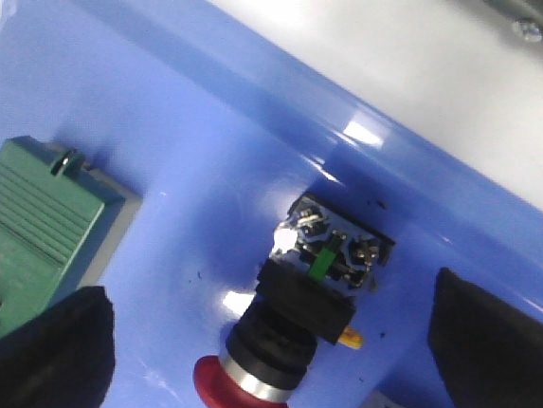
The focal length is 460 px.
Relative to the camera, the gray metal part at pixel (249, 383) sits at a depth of 15.1 cm.
